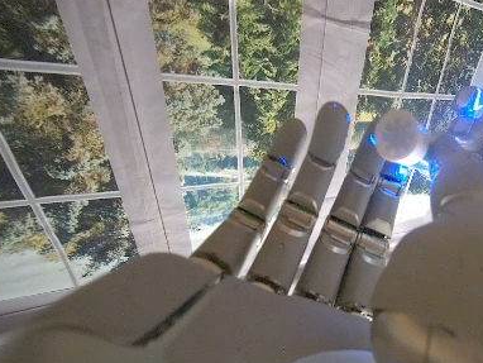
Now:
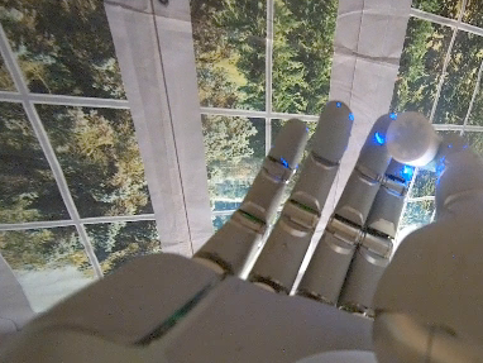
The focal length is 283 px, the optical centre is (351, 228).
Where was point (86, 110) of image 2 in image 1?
[30, 76]
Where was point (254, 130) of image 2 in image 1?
[222, 99]
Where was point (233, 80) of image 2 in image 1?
[195, 43]
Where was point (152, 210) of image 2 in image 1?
[116, 187]
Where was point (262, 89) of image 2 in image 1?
[227, 53]
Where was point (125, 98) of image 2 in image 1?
[75, 62]
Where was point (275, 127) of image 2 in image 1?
[243, 95]
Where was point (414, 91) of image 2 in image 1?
[385, 58]
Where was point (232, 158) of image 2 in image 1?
[199, 129]
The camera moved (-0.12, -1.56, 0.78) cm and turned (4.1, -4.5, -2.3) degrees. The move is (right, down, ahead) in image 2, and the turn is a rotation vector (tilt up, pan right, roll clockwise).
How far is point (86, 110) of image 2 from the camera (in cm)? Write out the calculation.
Same point in image 1: (30, 76)
Lens distortion: small, but non-square pixels can throw off triangulation
Depth by eye ~ 42.5 cm
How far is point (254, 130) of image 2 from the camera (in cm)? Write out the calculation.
Same point in image 1: (222, 99)
Lens distortion: small, but non-square pixels can throw off triangulation
Depth by eye ~ 53.7 cm
